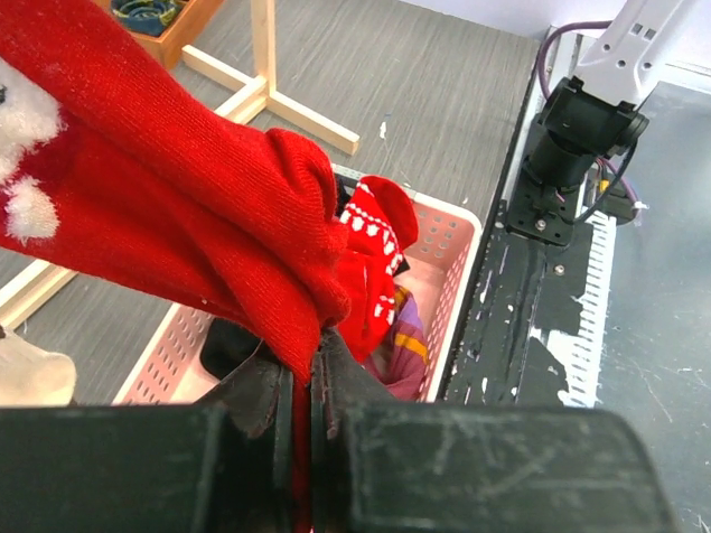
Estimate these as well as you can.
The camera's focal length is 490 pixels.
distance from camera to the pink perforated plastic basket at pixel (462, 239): 18 in
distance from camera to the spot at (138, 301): 18 in
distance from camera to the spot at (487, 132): 25 in
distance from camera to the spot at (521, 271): 21 in
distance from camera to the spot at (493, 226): 22 in
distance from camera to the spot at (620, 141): 19 in
